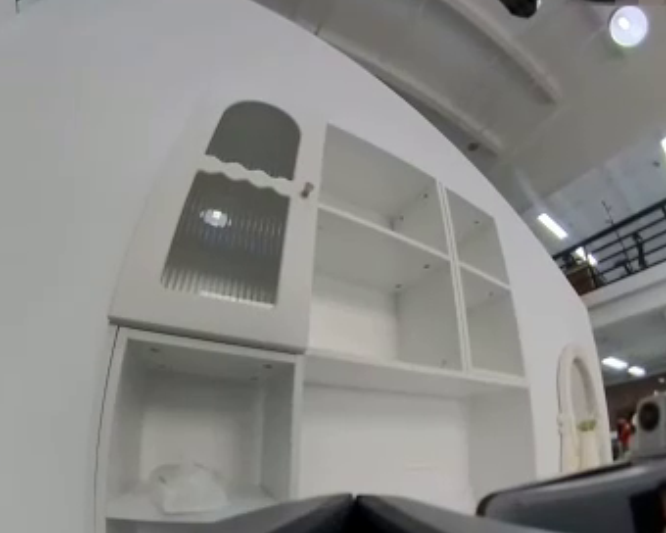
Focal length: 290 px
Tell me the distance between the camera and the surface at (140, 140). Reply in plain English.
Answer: It's about 0.790 meters away.
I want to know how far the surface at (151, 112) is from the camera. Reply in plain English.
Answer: Roughly 0.858 meters.
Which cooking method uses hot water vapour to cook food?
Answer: Steaming
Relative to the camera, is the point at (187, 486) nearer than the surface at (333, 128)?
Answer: Yes
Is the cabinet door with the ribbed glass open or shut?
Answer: The cabinet door is shut.
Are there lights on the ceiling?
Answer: Yes, several are lit.
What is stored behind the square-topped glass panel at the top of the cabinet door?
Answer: The top panel is arched, not square.
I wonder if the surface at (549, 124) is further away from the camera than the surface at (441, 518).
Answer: Yes
